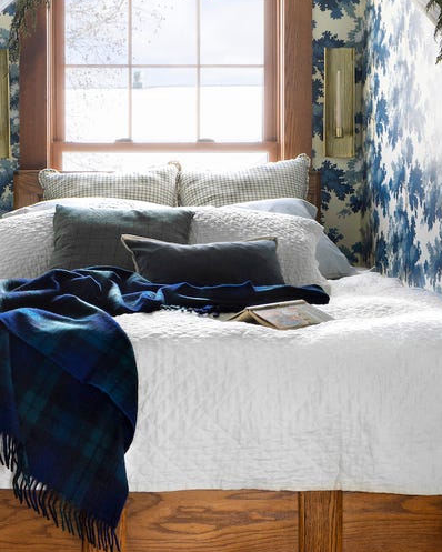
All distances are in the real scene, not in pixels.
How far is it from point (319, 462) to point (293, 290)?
68cm

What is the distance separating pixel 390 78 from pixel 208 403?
216 cm

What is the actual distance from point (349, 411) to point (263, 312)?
1.28 feet

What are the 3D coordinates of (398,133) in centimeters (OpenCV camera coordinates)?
(72, -58, 432)

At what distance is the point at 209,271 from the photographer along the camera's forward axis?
3.50 m

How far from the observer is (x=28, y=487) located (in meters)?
2.70

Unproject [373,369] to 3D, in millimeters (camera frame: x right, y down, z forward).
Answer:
(398, 243, 2752)

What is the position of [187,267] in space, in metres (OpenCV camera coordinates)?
(-0.11, -0.03, 3.52)

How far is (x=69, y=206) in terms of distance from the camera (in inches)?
159

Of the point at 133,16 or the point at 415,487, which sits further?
the point at 133,16

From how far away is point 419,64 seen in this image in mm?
4023

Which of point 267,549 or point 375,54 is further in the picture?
point 375,54

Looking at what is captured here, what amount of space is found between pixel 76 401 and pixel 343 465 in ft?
2.35

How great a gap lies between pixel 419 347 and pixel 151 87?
2.60 m

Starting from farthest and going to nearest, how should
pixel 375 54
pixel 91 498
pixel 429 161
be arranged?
pixel 375 54 > pixel 429 161 > pixel 91 498

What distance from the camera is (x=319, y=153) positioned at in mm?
4925

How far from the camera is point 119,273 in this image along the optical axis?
353 cm

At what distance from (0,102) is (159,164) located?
770 mm

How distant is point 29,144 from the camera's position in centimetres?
478

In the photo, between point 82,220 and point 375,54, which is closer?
point 82,220

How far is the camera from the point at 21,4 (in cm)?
270

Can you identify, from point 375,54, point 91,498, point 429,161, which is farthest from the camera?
point 375,54

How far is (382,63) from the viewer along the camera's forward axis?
4554mm
